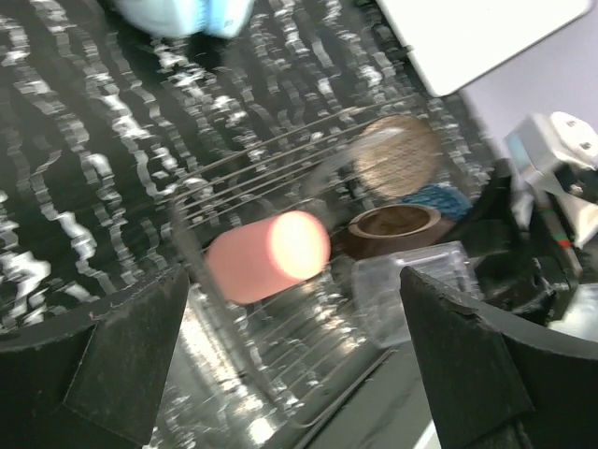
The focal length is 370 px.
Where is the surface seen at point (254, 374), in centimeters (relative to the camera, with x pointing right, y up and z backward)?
(-5.3, -17.0, -42.2)

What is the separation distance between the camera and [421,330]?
12.7 cm

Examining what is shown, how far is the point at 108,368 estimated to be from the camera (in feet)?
0.284

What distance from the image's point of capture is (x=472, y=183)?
73.7 centimetres

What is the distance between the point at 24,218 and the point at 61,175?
0.056 metres

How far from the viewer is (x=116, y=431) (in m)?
0.091

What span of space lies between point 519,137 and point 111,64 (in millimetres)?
444

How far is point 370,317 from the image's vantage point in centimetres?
31.7

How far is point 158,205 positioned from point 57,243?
0.107m

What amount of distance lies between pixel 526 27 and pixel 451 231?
57.1cm

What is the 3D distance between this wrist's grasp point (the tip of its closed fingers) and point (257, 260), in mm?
175

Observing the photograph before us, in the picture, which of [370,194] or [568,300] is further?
[370,194]

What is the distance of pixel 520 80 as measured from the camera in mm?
771

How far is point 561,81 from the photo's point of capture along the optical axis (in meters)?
0.728

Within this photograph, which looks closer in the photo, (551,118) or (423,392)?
(551,118)

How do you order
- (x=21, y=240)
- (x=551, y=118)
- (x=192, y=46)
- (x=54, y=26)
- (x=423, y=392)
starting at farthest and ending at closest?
(x=423, y=392) > (x=192, y=46) > (x=54, y=26) > (x=21, y=240) > (x=551, y=118)

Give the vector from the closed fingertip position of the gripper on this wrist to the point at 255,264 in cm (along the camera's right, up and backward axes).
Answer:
(-3.8, -1.3, -17.6)

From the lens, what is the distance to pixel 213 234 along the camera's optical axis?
0.442 meters

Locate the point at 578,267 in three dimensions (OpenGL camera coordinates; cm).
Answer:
(16.6, -2.3, -21.5)

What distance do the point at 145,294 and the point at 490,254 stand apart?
11.80 inches

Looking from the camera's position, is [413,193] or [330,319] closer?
[330,319]

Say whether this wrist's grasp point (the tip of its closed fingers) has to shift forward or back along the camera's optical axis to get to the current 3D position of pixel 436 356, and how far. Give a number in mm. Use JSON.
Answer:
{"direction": "back", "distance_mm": 35}

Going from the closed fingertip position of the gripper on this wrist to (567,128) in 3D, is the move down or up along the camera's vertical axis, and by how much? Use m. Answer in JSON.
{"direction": "up", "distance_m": 0.075}

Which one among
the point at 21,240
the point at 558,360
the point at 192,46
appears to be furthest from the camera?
the point at 192,46

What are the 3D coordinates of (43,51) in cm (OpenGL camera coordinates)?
(-28.6, 19.6, -40.1)

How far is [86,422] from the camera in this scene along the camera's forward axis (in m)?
0.078

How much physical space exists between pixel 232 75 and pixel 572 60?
26.09 inches
